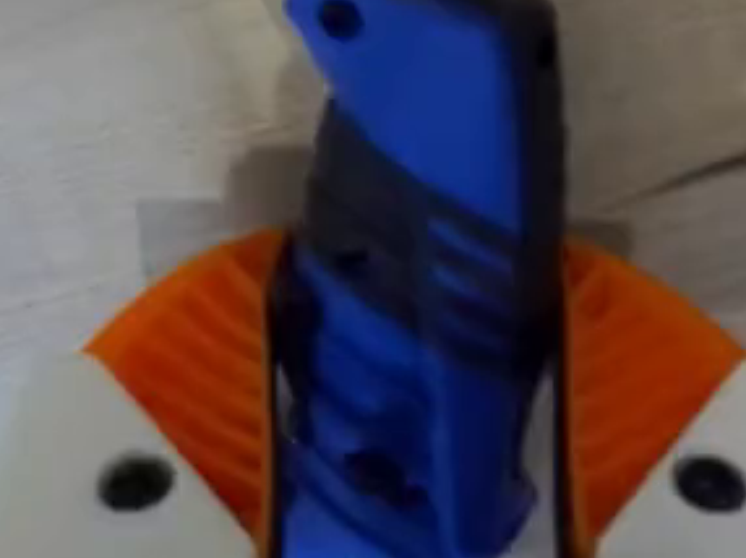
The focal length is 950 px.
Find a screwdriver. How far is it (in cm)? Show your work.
Position in the image: (426, 126)
Endpoints: (291, 274), (559, 279)
Apparent size = √((559 - 291)² + (279 - 274)²) = 268 px
Physical size ≈ 4.9 cm
Depth = focal length · physical size / apparent size = 950 · 4.9 / 268 = 17.4 cm
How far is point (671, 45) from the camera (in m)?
0.18
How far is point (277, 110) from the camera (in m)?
0.18
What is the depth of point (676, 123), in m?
0.18
